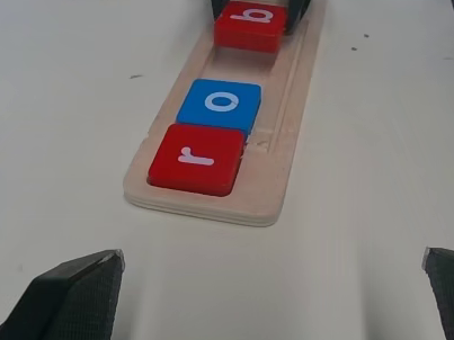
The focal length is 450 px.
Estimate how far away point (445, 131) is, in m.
0.193
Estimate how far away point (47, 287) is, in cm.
7.6
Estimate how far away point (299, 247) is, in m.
0.155
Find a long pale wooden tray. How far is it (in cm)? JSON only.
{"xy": [255, 202], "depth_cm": 16.1}
